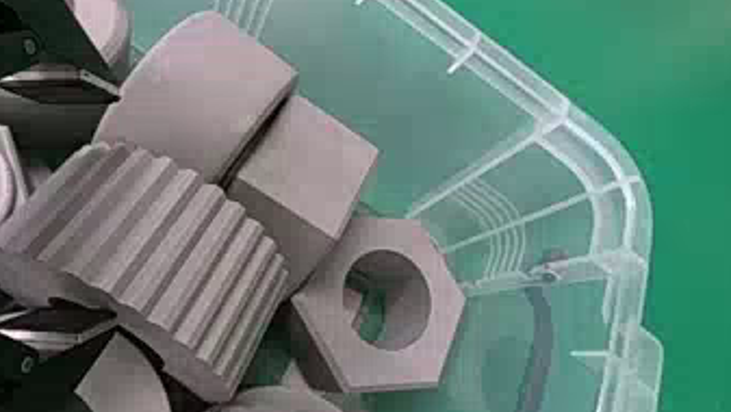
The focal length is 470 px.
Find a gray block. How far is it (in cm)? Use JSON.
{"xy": [207, 87], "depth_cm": 17.8}
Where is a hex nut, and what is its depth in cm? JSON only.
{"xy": [385, 250], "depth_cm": 24.4}
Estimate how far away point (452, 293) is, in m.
0.246
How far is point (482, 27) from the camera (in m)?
0.433
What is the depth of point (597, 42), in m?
0.482
